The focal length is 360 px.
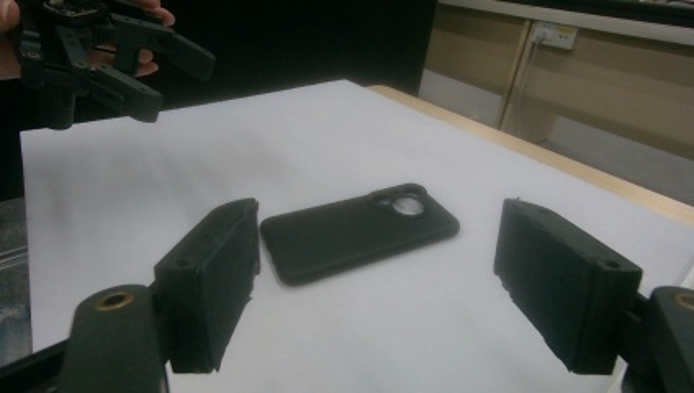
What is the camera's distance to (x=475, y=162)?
43.0cm

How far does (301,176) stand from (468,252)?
18.8 centimetres

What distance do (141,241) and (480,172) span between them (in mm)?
349

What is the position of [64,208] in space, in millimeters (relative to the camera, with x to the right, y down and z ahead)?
(-252, 11, 316)

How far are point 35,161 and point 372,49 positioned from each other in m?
1.25

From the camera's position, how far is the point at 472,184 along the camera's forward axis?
1.273ft

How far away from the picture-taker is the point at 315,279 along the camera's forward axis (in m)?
0.26

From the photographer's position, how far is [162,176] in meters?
0.37

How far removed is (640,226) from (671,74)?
1.32 metres

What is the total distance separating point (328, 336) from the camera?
0.738 ft

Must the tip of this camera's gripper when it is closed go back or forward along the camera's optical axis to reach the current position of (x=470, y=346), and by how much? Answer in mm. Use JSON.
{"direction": "forward", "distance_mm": 111}

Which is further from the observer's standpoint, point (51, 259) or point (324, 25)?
point (324, 25)

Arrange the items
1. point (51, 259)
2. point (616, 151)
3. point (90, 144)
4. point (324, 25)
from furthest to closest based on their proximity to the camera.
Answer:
1. point (616, 151)
2. point (324, 25)
3. point (90, 144)
4. point (51, 259)

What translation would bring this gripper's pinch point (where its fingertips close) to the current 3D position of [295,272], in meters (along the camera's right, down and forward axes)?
(-0.046, 0.049, 0.146)

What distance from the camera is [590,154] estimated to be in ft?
6.73

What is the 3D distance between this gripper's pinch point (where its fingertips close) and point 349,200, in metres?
0.22

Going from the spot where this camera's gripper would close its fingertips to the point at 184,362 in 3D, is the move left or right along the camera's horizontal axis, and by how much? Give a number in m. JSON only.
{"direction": "left", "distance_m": 0.042}

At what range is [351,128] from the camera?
0.50 meters

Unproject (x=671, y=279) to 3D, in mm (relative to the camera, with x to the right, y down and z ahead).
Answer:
(259, 66, 282)

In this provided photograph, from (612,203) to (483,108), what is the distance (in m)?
1.60

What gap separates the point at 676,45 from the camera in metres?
1.21

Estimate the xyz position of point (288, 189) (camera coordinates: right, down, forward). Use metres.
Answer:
(-0.059, -0.007, 0.362)

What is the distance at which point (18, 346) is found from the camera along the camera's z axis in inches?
8.66

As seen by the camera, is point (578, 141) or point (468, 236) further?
point (578, 141)

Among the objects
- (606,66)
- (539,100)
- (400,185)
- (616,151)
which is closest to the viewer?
(400,185)

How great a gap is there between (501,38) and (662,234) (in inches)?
61.83

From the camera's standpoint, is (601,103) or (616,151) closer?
(601,103)
